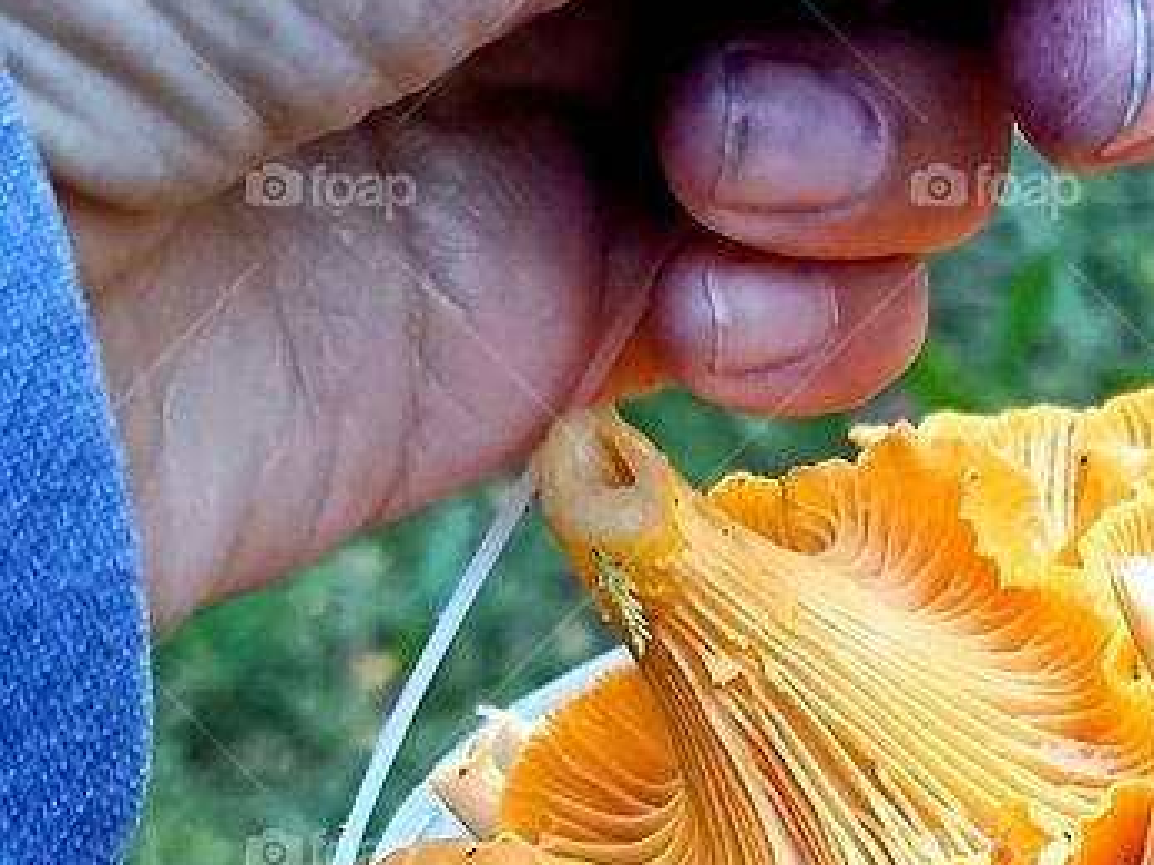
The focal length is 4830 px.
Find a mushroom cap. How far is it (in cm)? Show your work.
Pixel: (839, 683)
Endpoints: (543, 470), (1062, 820)
Apparent size = sqrt((1062 - 543)^2 + (820 - 470)^2) = 626 px
Actual size: about 4.8 cm
Distance from the camera = focal length * actual size / apparent size = 4830 * 4.8 / 626 = 37.0 cm
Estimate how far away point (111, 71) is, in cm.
33.9
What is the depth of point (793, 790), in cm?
37.3
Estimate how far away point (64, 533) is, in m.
0.322
